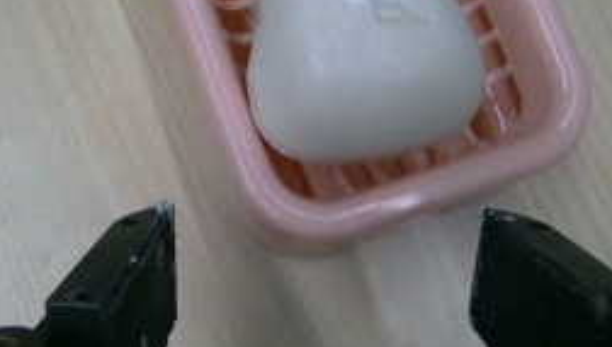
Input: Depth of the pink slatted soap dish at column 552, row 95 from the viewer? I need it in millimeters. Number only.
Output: 129
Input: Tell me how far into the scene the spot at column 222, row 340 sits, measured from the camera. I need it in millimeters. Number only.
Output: 135
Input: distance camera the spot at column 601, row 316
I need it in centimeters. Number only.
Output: 6.8
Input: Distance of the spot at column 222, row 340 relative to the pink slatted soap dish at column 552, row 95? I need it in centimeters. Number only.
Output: 10.1
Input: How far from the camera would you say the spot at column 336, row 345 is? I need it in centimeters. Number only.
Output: 13.9
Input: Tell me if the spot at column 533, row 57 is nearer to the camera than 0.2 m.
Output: Yes
